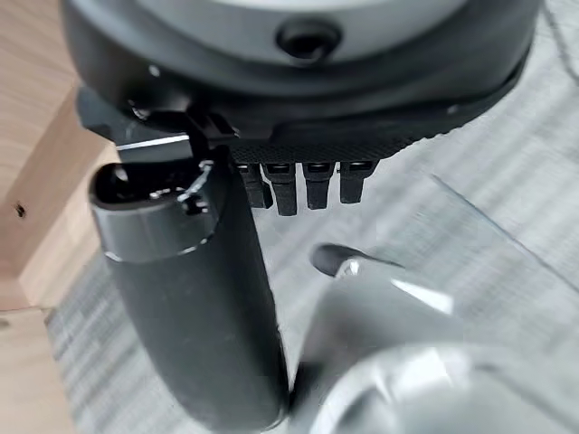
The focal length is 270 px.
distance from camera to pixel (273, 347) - 0.08 meters.
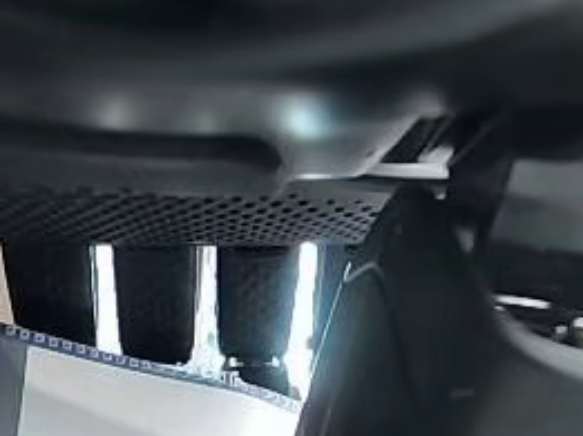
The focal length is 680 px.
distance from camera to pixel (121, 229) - 0.09 meters.
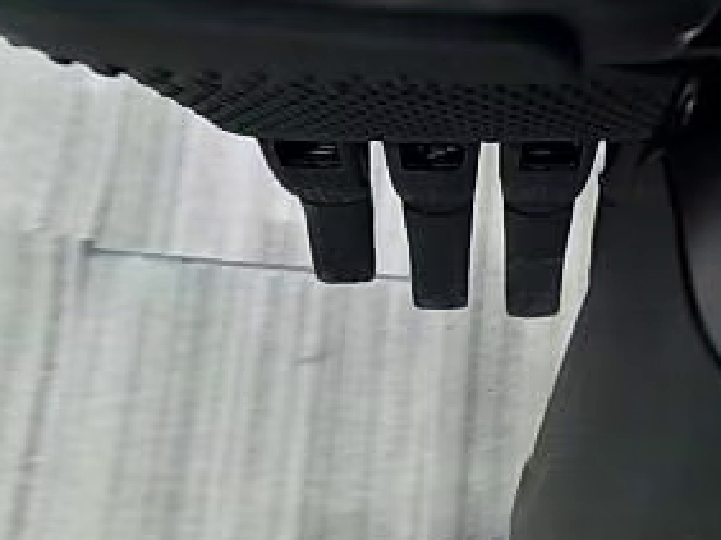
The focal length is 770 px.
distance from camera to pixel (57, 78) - 0.76 meters.
